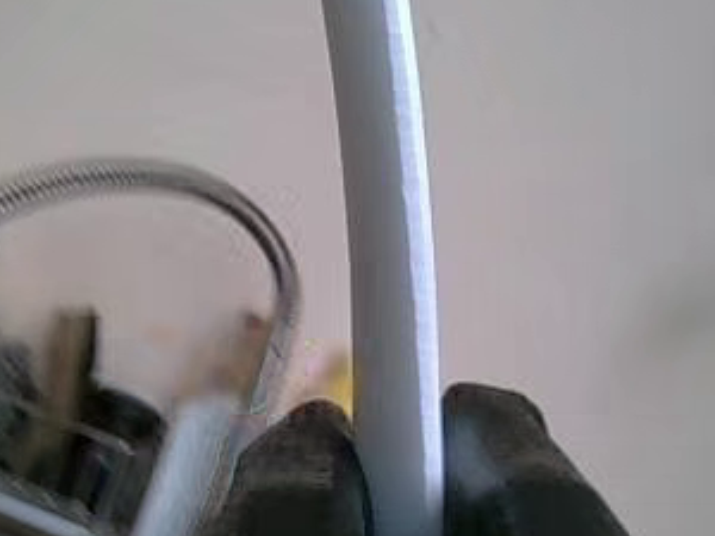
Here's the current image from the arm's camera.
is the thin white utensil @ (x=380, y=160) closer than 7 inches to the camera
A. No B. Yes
B

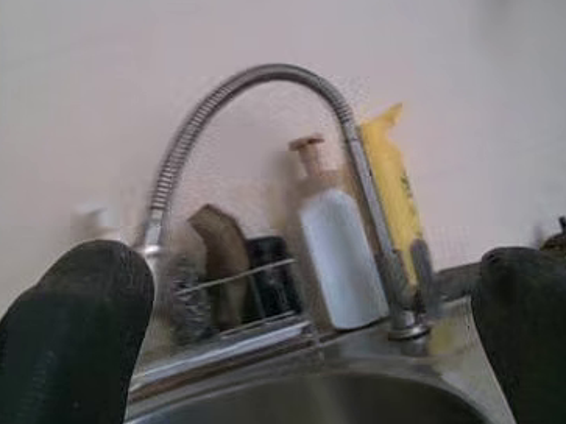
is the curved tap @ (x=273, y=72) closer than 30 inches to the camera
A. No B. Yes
B

